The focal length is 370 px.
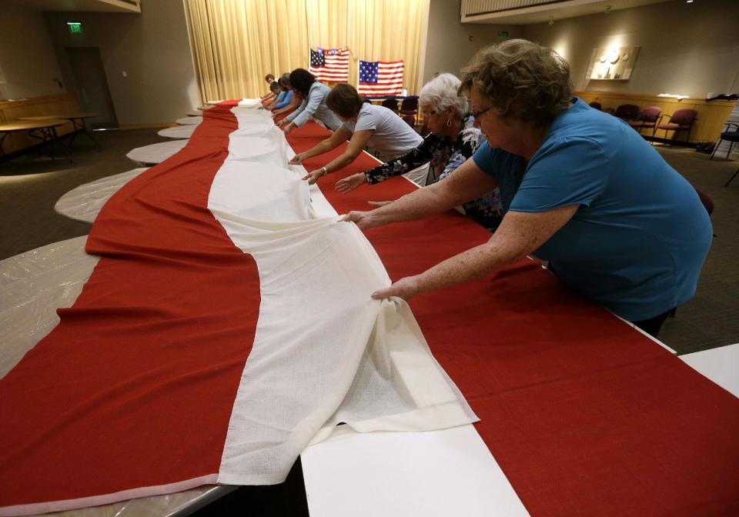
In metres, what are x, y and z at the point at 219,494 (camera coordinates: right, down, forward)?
(-0.24, 0.38, 0.60)

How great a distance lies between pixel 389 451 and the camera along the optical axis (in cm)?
62

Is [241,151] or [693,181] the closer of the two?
[241,151]

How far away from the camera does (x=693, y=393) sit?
710 millimetres

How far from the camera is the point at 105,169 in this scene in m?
5.20

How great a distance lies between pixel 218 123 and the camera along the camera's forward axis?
4.24m

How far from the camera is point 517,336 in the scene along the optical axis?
87cm

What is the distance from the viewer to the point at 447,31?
31.7ft

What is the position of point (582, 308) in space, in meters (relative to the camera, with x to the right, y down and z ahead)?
(0.57, 0.13, 0.98)

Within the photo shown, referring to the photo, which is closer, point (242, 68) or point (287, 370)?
point (287, 370)

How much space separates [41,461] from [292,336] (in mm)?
476

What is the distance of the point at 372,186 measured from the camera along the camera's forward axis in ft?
6.64

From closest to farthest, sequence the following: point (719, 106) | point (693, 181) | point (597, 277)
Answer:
1. point (597, 277)
2. point (693, 181)
3. point (719, 106)

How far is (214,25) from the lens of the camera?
27.7 ft

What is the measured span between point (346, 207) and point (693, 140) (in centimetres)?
881

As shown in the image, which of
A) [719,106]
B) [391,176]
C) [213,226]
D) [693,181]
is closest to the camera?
[213,226]

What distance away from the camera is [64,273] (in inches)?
48.3

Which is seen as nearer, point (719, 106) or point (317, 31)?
point (719, 106)

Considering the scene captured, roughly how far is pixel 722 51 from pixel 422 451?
9400mm

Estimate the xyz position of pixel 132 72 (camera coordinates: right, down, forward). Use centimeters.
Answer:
(-526, -413, 815)

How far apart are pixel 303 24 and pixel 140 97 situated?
418cm

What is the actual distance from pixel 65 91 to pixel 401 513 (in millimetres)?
10770

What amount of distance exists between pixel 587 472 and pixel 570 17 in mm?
11205
